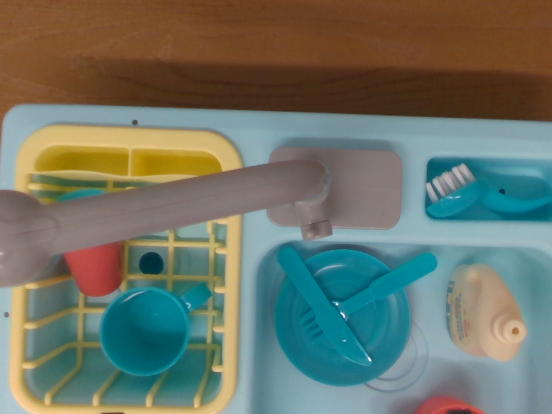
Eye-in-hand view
Locate the blue plate with one point. Answer in JSON.
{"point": [308, 345]}

If I'm looking through this camera, how far away is the surface at (505, 161) in mm? Answer in JSON.
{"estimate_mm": 403}

Point to a sink basin. Answer in JSON.
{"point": [548, 370]}

Find the brush. Give the pixel, then the depth in mm. Answer in JSON.
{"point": [463, 192], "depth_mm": 376}

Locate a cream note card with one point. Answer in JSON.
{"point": null}

